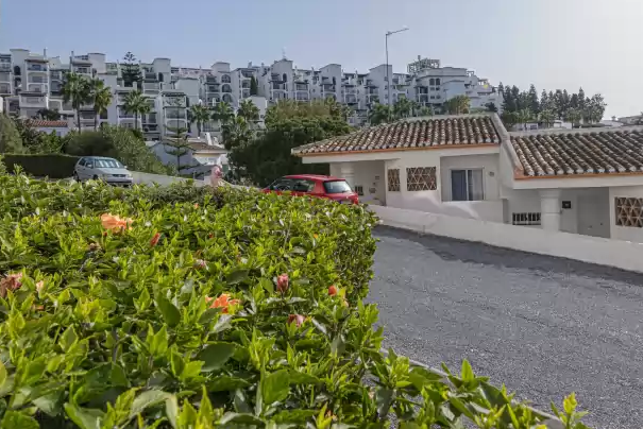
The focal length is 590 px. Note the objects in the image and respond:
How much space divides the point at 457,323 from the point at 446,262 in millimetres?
4799

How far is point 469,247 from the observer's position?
15.7m

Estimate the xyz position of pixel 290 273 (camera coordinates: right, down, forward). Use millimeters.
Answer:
(-153, 295, 2951)

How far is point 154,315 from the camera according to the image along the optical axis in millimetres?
2043

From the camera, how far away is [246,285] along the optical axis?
9.43 ft

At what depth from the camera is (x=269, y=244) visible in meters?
3.61

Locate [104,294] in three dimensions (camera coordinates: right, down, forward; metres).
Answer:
(-0.83, 0.31, 2.28)

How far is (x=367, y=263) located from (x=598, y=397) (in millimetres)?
3026

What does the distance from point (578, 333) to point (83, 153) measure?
39.5m

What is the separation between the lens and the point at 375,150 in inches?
896

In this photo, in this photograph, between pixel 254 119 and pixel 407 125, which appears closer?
pixel 407 125

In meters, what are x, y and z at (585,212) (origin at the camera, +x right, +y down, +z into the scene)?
(9.21, -0.06, 20.33)

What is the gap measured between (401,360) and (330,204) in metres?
5.45

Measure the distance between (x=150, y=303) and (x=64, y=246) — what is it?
119 centimetres

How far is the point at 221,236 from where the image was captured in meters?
4.05

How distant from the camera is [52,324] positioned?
1803 mm

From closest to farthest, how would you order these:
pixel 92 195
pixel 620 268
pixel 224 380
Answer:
pixel 224 380, pixel 92 195, pixel 620 268

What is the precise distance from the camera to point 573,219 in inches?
802

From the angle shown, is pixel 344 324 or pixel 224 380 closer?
pixel 224 380

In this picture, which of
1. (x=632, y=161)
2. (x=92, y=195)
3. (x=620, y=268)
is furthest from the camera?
(x=632, y=161)

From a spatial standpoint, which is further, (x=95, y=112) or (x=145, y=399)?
(x=95, y=112)

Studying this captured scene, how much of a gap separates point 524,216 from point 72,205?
710 inches

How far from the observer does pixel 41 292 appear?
2.18 meters
